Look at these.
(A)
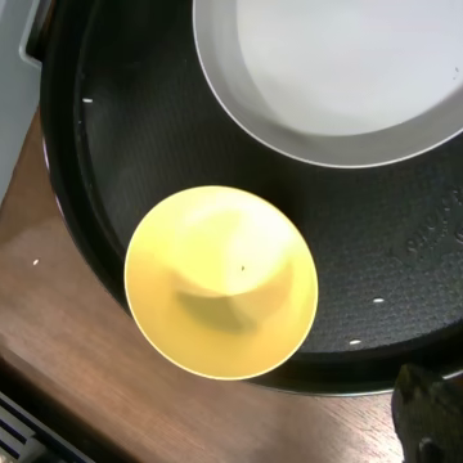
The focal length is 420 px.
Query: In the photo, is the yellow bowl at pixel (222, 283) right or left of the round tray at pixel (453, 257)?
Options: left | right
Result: left
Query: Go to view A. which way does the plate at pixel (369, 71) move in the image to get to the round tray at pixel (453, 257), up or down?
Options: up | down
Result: down
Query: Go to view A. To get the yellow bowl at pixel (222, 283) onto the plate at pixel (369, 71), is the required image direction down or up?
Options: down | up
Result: up
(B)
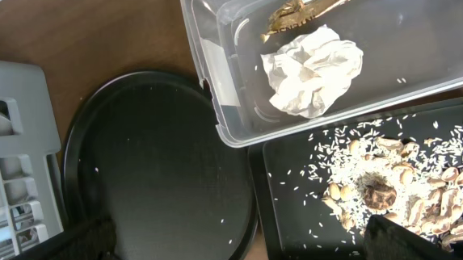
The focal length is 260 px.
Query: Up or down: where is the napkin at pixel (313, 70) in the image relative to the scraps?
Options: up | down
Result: up
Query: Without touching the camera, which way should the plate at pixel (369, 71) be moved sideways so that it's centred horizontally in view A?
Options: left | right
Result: left
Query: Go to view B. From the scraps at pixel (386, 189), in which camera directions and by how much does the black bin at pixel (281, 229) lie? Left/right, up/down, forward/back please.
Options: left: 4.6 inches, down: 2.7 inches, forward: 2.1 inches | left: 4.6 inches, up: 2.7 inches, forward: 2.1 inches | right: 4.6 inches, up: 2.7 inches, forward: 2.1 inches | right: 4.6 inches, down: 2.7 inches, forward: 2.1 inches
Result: left: 4.6 inches, down: 2.7 inches, forward: 2.1 inches
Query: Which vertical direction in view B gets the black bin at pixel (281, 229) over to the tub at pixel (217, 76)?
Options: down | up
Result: up
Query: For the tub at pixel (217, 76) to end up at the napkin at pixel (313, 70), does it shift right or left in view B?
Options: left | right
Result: right
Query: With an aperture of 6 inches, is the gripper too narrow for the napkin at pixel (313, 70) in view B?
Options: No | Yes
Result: No
